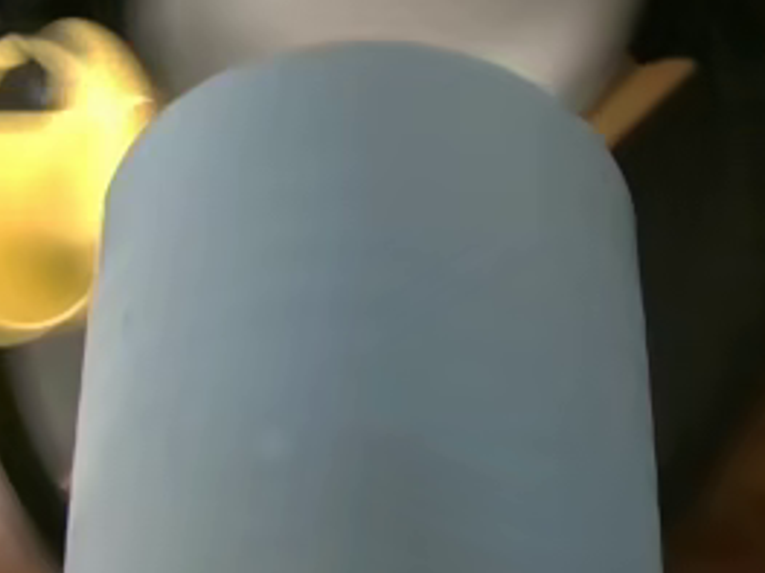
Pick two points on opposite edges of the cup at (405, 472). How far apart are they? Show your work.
Actual size ≈ 5.8 cm
Edge pixels: (74, 472), (653, 472)
Apparent size = 653 - 74 = 579 px
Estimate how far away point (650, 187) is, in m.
0.30
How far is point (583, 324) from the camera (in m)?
0.09
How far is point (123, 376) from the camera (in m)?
0.09
